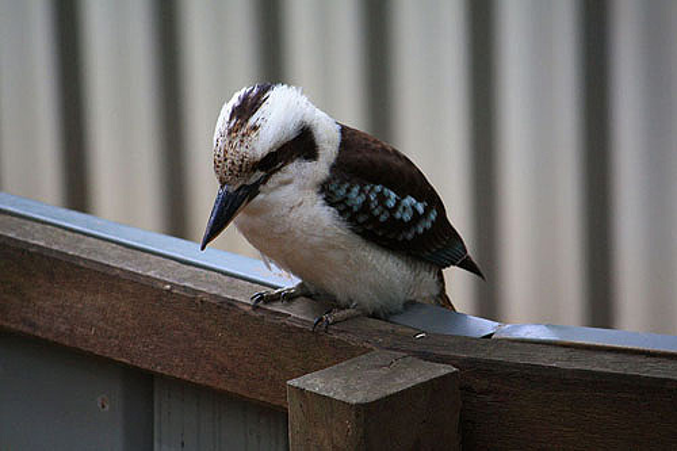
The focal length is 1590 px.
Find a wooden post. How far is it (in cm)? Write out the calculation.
Position in the image: (375, 405)
Opposite edges: (289, 409), (459, 401)
Size in pixels = √((459 − 289)² + (409 − 401)²) = 170 px
Actual size ≈ 11.0 cm
Depth = focal length × actual size / size in pixels = 1590 × 11.0 / 170 = 102.9 cm
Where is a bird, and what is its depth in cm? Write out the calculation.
Position in the image: (331, 207)
Opposite edges: (217, 121), (452, 305)
Size in pixels = √((452 − 217)² + (305 − 121)²) = 298 px
Actual size ≈ 25.0 cm
Depth = focal length × actual size / size in pixels = 1590 × 25.0 / 298 = 133.4 cm
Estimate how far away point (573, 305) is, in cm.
180.0
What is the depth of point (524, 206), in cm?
178.2
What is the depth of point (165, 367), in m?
1.205
